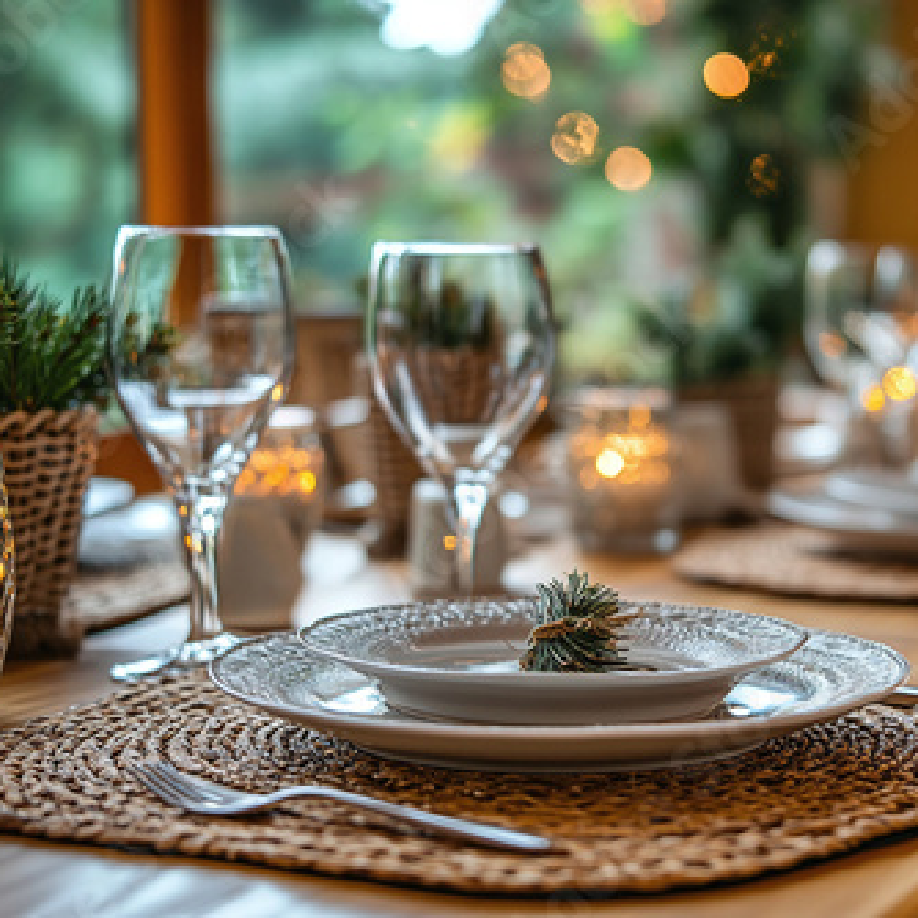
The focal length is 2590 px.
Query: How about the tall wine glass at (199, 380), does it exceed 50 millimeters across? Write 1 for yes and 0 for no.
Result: 1
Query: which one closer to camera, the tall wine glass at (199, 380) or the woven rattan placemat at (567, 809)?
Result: The woven rattan placemat
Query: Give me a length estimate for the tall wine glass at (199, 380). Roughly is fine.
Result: Approx. 195 millimeters
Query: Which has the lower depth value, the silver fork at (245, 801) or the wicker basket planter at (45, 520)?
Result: The silver fork
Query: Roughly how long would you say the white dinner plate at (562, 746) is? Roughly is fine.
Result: Approx. 262 millimeters
